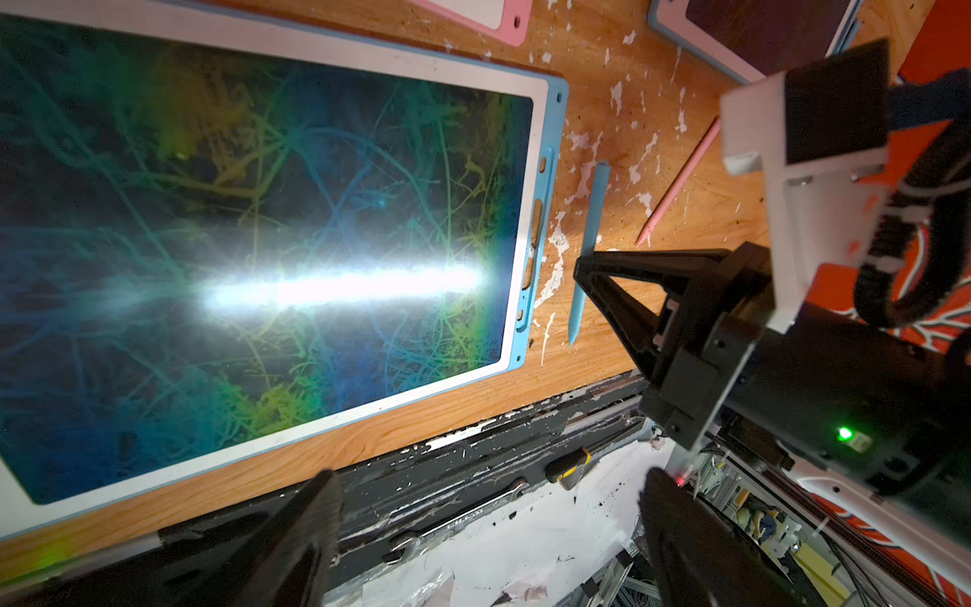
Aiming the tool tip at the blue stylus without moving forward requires 75 millimeters to the right and 41 millimeters up.
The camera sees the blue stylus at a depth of 235 millimeters.
